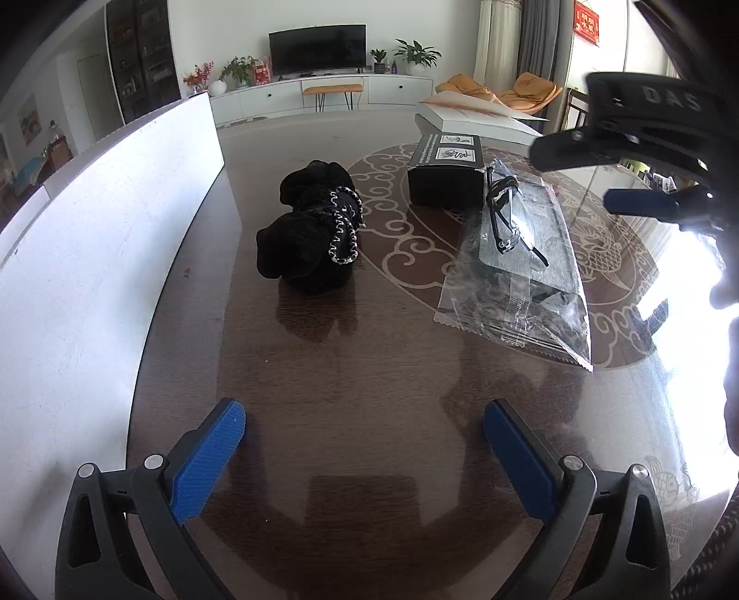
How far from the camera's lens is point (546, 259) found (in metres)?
0.154

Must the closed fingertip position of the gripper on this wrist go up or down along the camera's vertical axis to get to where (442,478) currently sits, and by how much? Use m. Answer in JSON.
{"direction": "down", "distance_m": 0.029}

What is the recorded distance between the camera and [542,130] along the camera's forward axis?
5.703ft

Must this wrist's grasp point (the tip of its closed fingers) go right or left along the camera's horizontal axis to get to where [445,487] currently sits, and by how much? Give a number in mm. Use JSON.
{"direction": "right", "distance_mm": 34}

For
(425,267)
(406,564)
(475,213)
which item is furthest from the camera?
(475,213)

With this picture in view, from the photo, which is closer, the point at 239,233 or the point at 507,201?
the point at 507,201

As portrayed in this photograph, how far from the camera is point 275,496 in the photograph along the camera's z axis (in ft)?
0.312

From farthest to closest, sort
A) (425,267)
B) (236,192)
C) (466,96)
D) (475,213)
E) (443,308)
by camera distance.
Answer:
(466,96) > (236,192) > (475,213) > (425,267) > (443,308)

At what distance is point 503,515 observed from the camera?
0.285 feet

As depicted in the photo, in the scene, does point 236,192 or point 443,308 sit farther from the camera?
point 236,192

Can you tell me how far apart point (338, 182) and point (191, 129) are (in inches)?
6.72

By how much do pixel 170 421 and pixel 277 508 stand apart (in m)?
0.068

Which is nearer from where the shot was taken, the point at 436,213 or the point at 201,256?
the point at 201,256

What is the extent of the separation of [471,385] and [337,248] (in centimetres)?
9.0

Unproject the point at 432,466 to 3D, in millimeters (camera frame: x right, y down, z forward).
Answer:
(29, 59, 103)

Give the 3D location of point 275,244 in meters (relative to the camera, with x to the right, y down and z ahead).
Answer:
(-0.040, -0.036, 0.126)

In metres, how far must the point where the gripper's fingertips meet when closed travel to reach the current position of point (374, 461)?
0.034

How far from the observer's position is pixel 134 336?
0.124 metres

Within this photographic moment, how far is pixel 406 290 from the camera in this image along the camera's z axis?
0.516 ft

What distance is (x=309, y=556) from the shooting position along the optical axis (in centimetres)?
8.0

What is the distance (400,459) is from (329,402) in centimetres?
3.9

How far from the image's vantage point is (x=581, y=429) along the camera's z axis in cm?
10.5

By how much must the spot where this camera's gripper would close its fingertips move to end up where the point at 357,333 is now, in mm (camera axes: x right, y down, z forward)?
(-2, -28, 10)

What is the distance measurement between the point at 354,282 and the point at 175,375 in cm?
11.3

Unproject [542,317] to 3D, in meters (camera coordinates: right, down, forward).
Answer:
(0.107, -0.002, 0.144)

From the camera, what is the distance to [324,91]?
1.789m

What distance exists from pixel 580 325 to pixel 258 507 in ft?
0.649
